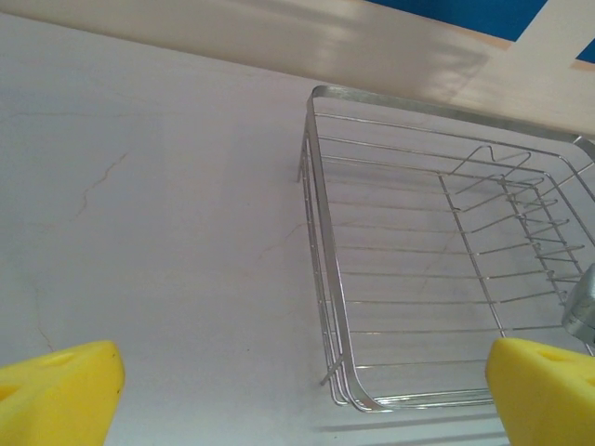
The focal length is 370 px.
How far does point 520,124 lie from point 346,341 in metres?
0.383

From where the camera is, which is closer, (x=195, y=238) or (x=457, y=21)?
(x=195, y=238)

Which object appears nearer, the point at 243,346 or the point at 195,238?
the point at 243,346

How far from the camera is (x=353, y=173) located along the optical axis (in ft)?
1.589

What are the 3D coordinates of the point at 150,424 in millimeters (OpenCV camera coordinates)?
(-110, 150, 269)

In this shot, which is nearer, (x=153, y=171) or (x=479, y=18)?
(x=153, y=171)

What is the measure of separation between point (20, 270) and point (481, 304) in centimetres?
46.1

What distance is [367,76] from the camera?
1.995 ft

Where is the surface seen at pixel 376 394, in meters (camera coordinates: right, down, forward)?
(0.070, 0.154, 0.326)

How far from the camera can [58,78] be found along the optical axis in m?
0.443

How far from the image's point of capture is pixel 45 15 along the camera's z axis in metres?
0.497

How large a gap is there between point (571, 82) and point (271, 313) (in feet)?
2.240

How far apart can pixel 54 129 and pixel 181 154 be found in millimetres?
137

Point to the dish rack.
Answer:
[321,232]

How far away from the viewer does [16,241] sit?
0.318m

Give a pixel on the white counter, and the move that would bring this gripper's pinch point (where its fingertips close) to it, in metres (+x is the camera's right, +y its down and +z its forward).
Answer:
[139, 232], offset (-0.155, -0.025, 0.261)

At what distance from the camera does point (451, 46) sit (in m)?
0.576

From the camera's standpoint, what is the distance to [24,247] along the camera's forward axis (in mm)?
317

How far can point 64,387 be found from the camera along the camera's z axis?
73 millimetres
